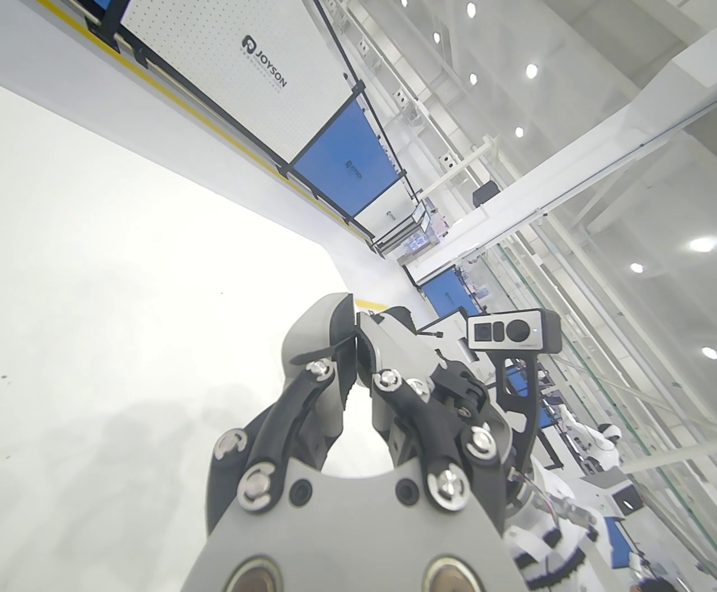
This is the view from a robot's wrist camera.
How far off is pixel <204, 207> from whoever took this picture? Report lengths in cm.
37.7 centimeters
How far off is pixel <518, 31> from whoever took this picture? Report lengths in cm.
272.8 centimeters
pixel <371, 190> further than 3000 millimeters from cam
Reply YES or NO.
NO
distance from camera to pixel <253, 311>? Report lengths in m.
0.363 meters
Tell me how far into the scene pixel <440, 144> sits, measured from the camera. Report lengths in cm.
384.9 centimeters
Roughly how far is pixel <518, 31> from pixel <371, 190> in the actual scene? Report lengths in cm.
258.9 centimeters
